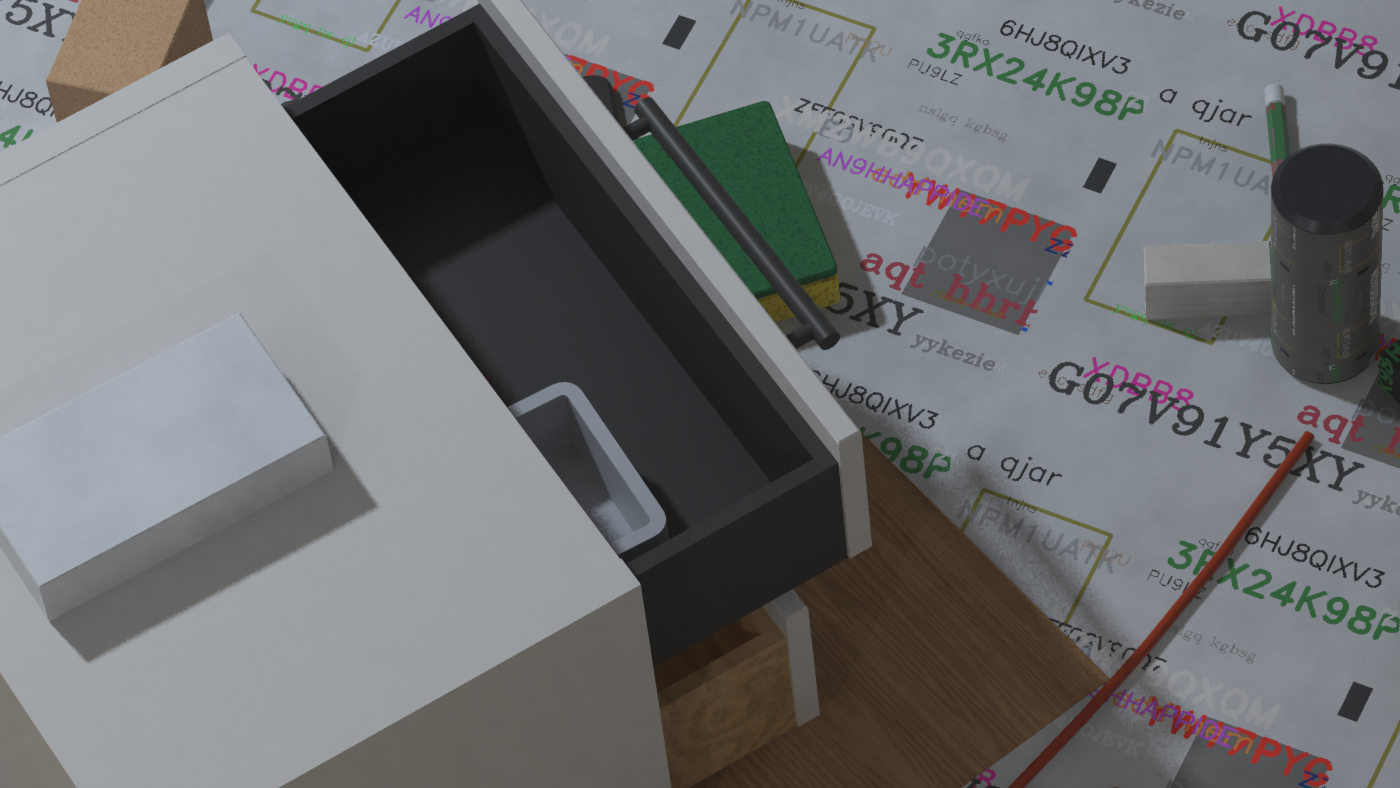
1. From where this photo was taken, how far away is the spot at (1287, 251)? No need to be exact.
3.0 m
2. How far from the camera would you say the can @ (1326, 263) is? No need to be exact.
3.0 m
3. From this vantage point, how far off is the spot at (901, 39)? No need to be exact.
3.3 m
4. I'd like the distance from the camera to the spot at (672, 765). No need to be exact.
3.0 m
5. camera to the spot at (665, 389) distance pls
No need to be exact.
3.0 m
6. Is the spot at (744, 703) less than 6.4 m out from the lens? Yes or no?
yes
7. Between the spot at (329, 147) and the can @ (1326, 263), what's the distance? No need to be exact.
0.5 m
